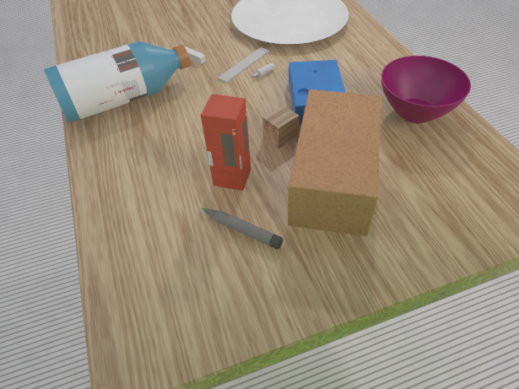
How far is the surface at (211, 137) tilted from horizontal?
about 90 degrees
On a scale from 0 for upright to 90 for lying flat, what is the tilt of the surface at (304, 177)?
about 90 degrees
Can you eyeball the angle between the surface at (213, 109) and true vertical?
about 90 degrees
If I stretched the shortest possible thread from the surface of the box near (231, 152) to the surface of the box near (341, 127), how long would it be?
about 5.4 centimeters
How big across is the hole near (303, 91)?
about 1.5 centimeters
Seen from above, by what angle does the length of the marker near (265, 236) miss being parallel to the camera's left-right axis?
about 30 degrees
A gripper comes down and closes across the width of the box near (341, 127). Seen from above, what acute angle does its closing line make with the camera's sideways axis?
about 14 degrees
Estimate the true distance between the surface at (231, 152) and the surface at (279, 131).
about 8.8 centimeters
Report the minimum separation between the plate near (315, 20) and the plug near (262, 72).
about 4.5 centimeters
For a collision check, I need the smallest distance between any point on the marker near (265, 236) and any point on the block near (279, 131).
about 11.7 centimeters
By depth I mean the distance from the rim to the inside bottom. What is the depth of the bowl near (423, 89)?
about 4.6 centimeters
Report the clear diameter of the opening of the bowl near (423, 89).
about 10.1 centimeters
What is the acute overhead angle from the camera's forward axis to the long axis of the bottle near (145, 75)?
about 64 degrees
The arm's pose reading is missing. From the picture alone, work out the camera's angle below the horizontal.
about 49 degrees
